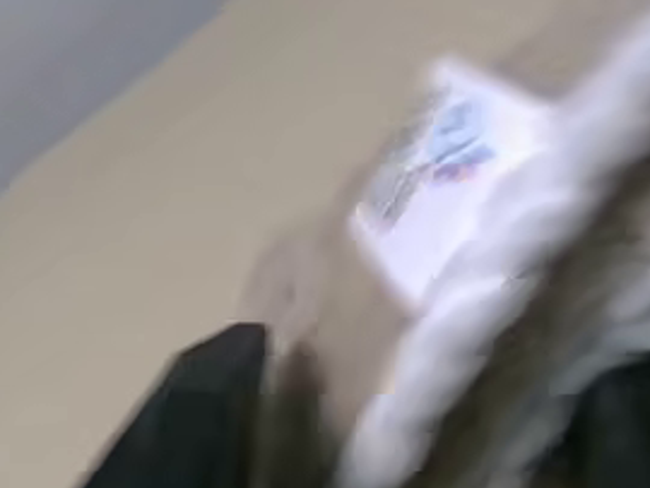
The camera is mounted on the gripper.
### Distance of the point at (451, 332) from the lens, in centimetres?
About 10.1 cm from the camera.

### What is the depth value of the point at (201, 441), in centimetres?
Looks like 9.5 cm.

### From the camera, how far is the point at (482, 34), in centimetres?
The camera is 53.5 cm from the point at (482, 34).

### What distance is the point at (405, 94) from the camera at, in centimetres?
53.9 cm, roughly.

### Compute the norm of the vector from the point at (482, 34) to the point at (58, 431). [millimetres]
Somewhere around 318 mm.

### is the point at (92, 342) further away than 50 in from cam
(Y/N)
N.

